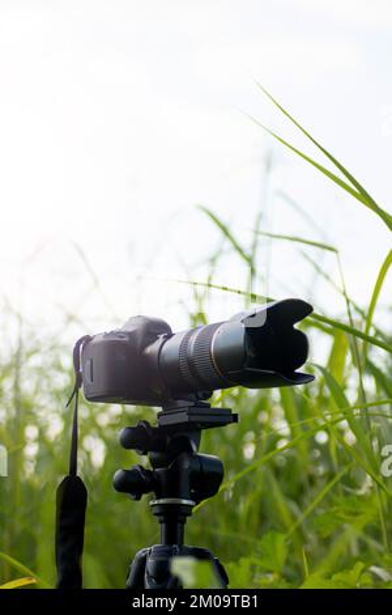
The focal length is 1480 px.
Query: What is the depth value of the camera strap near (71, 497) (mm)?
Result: 1946 millimeters
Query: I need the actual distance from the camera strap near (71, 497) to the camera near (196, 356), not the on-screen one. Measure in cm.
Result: 29.0 centimeters
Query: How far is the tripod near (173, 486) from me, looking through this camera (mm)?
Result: 1873 millimeters
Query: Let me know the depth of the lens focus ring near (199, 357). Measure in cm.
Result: 179.5 centimeters
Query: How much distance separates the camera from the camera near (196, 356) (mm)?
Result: 1800 millimeters
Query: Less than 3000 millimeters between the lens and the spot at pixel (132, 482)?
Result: yep
